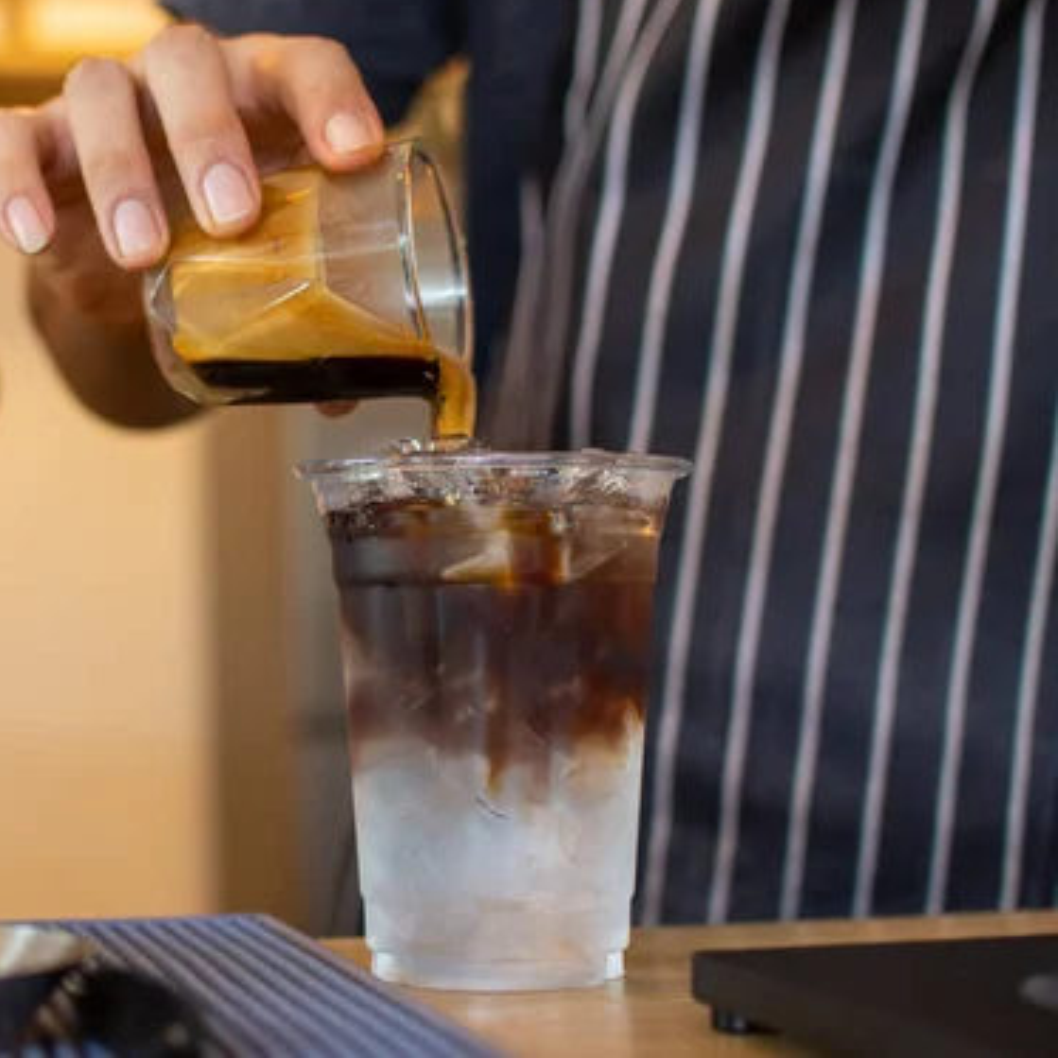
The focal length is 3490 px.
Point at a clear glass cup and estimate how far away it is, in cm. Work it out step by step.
Location: (497, 702)
Edge pixels: (492, 452), (497, 985)
Apparent size = sqrt((497 - 492)^2 + (985 - 452)^2) = 533 px
Actual size: about 13.2 cm
Depth = focal length * actual size / apparent size = 3490 * 13.2 / 533 = 86.4 cm
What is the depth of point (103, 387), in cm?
136.5
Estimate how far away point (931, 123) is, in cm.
128.4
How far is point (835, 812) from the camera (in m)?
1.250
